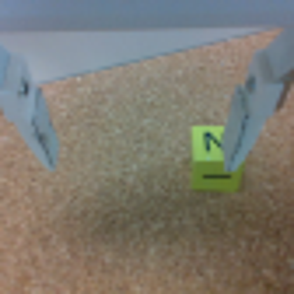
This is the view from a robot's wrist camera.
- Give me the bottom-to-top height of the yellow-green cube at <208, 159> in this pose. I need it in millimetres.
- 36 millimetres.
